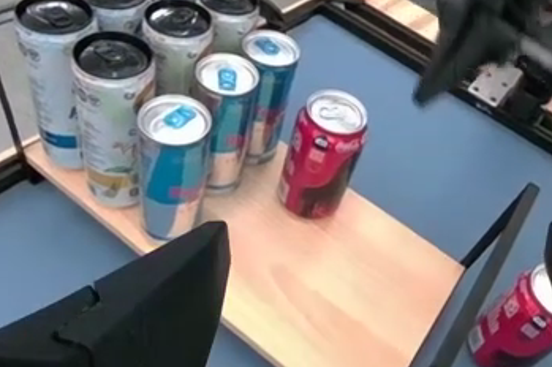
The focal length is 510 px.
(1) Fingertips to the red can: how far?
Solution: About 340 millimetres.
